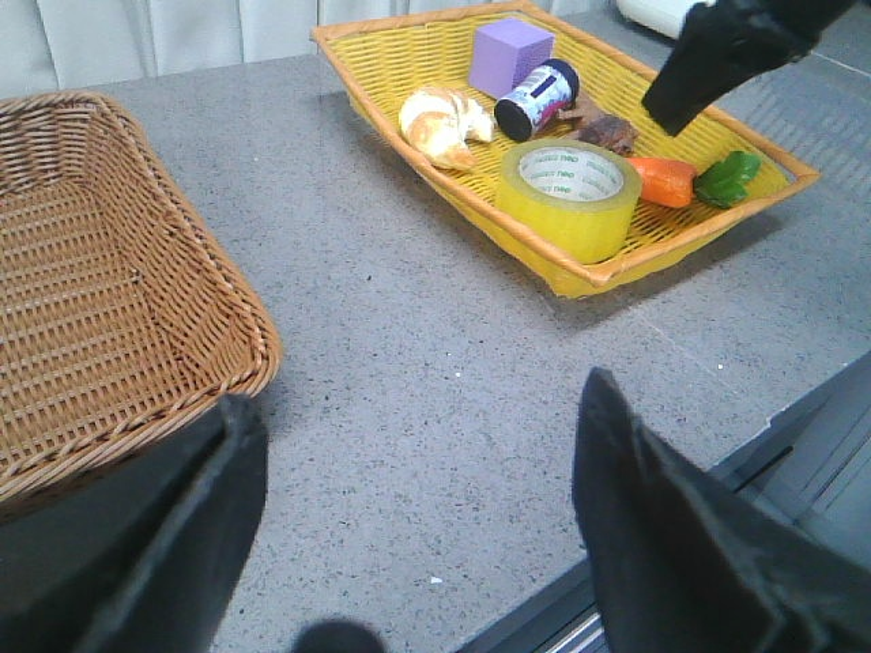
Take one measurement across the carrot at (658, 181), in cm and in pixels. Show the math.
True size ≈ 3.7 cm
Edge pixels: (655, 201), (663, 159)
Size in the image = √((663 − 655)² + (201 − 159)²) = 43 px
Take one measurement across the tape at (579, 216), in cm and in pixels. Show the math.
True size ≈ 10.2 cm
Edge pixels: (501, 175), (631, 218)
Size in the image = √((631 − 501)² + (218 − 175)²) = 137 px
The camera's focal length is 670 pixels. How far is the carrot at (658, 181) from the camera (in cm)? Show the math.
Distance from the camera = focal length × true size / size in the image = 670 × 3.7 / 43 = 57.7 cm
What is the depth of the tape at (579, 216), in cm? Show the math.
Distance from the camera = focal length × true size / size in the image = 670 × 10.2 / 137 = 49.9 cm
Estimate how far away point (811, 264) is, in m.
0.561
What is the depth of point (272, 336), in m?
0.345
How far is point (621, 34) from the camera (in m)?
0.944
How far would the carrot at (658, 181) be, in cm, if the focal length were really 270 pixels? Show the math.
Distance from the camera = focal length × true size / size in the image = 270 × 3.7 / 43 = 23.2 cm
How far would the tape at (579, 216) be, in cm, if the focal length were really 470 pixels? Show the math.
Distance from the camera = focal length × true size / size in the image = 470 × 10.2 / 137 = 35.0 cm
